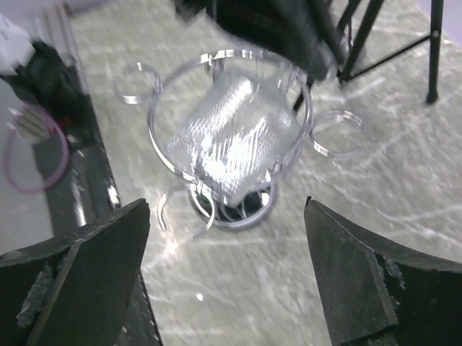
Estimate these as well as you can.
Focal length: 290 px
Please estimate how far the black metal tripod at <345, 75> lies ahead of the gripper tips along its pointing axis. Estimated 14.7 in.
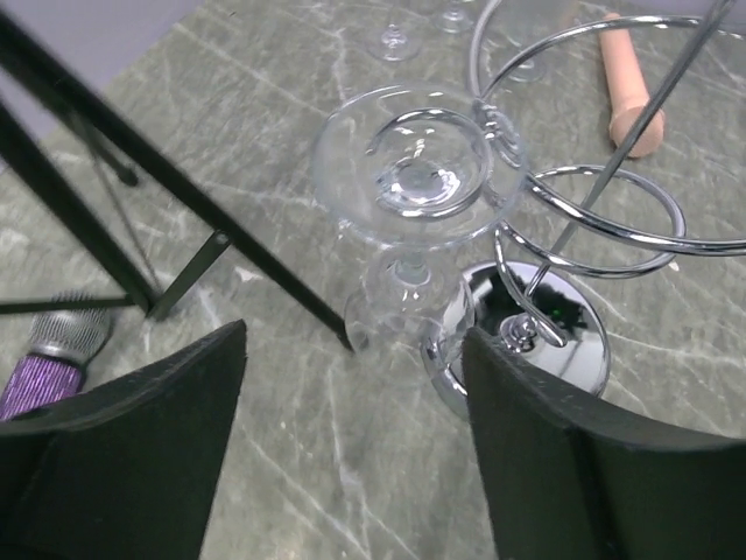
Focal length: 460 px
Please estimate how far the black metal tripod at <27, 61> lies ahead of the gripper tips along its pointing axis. Estimated 3.2 in.
